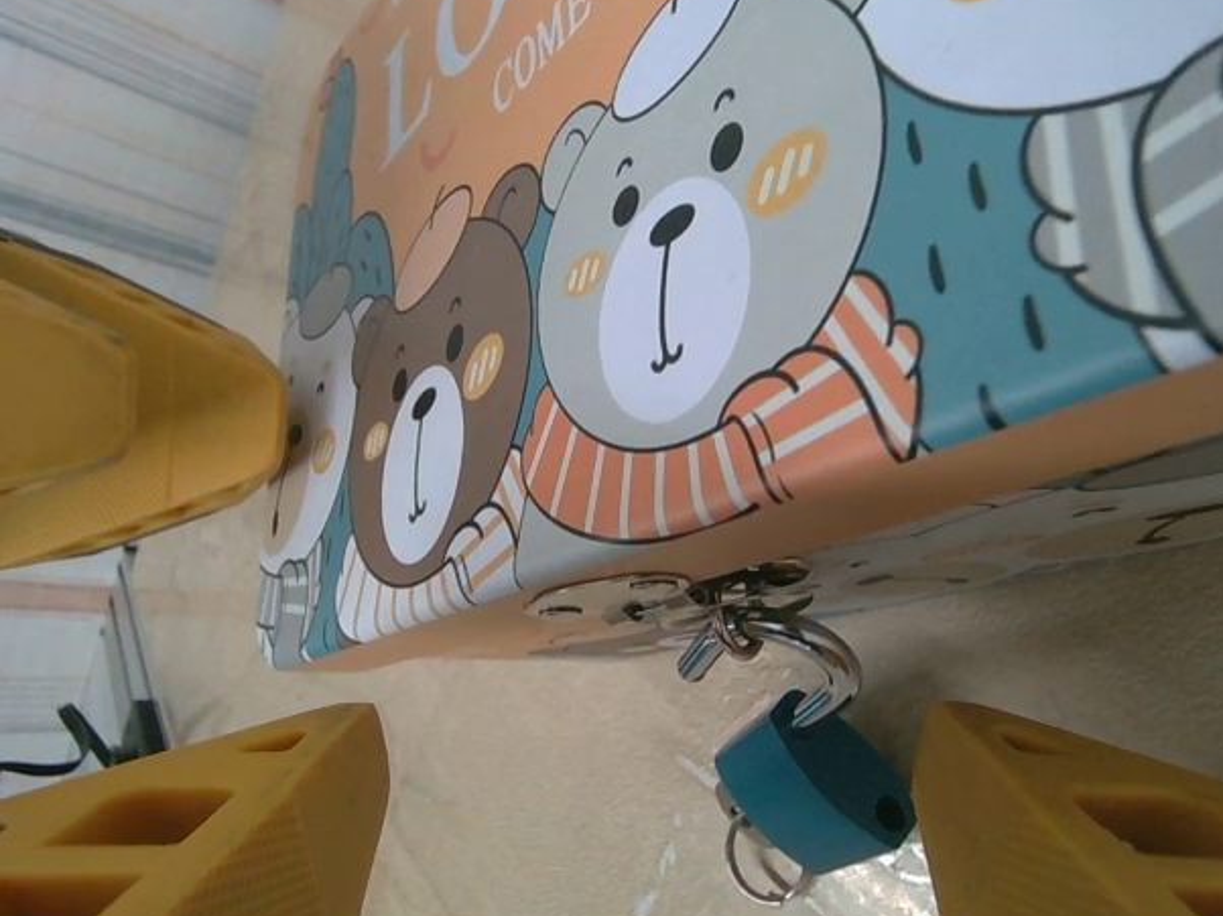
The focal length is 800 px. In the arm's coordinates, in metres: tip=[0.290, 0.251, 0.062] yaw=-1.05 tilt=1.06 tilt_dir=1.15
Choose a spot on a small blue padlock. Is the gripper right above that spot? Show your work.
Small blue padlock: pixel (805, 787)
Going straight down, the gripper lands at: (793, 736)
Offset right in the picture: about 0.002 m
Offset up in the picture: about -0.007 m
Picture right, in the arm's axes = (cos(yaw), sin(yaw)) = (cos(-1.05), sin(-1.05)) = (0.498, -0.867)
Picture up, in the arm's axes = (-sin(yaw), cos(yaw)) = (0.867, 0.498)
Move = offset right * picture right + offset up * picture up = 0.002 * (0.498, -0.867) + (-0.007) * (0.867, 0.498) = (-0.005, -0.005) m
Goal = tip + move = (0.290, 0.251) + (-0.005, -0.005) = (0.285, 0.246) m
Length of the move = sqrt((-0.005)^2 + (-0.005)^2) = 0.007 m
Lined up (within 0.02 m)? 0.007 < 0.02, so yes
